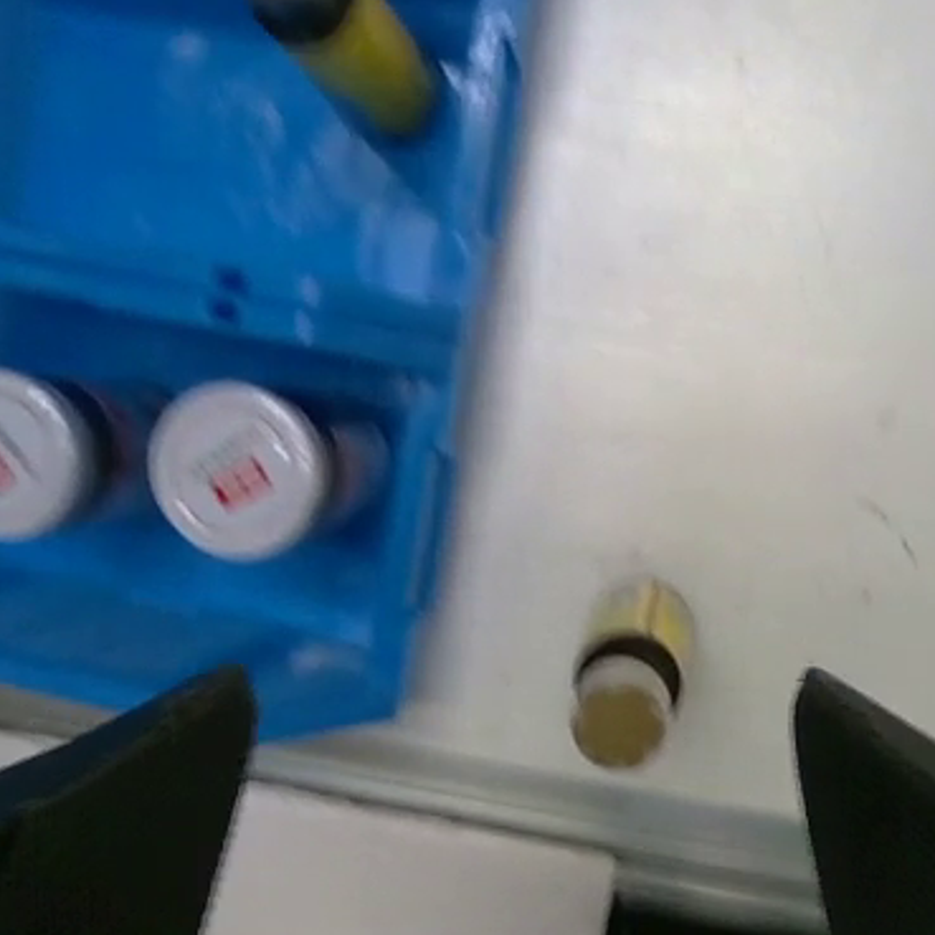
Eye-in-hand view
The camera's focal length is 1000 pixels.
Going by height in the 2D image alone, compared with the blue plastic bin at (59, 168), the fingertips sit lower.
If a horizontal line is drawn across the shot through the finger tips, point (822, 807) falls below it.
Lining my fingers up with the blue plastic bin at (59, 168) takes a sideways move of 9 in to the left.
